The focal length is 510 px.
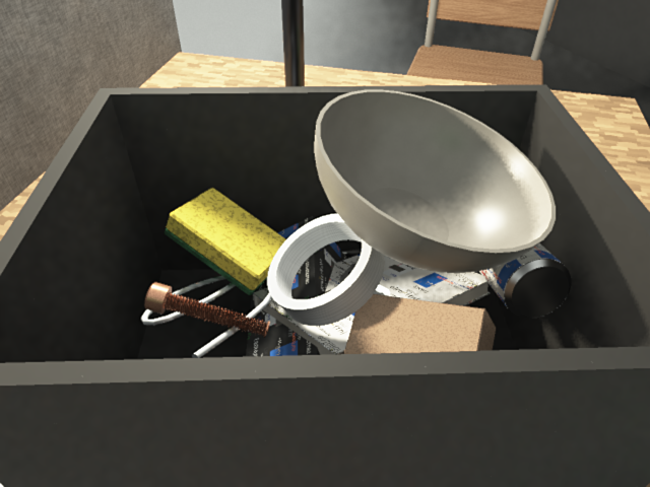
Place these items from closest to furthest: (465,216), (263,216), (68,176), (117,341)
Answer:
(68,176), (465,216), (117,341), (263,216)

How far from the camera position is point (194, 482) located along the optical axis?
0.993 feet

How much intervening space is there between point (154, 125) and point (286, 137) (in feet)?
0.394

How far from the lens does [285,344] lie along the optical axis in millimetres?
407

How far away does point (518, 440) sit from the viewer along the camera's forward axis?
282 mm

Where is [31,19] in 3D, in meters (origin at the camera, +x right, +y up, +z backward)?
(-0.389, 0.298, -0.673)

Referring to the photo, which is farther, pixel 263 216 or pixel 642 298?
pixel 263 216

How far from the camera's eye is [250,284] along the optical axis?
426 mm

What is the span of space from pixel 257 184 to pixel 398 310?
21.9 cm

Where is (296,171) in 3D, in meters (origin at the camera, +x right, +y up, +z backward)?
(-0.029, 0.071, -0.500)

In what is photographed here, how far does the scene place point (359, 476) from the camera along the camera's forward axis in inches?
12.03

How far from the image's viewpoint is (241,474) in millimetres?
298

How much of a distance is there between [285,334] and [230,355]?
110 millimetres

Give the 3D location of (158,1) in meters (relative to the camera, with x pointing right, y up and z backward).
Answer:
(-0.316, 0.462, -0.965)

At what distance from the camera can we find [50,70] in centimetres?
71.9

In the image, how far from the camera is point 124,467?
11.26 inches

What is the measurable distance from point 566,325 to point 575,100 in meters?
0.660

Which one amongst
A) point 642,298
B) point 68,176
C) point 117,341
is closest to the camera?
point 642,298

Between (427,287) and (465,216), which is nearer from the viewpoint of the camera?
(465,216)

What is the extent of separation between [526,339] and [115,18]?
801 millimetres

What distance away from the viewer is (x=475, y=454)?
0.291m

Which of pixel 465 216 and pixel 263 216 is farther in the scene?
pixel 263 216

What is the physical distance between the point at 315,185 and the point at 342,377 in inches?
11.98
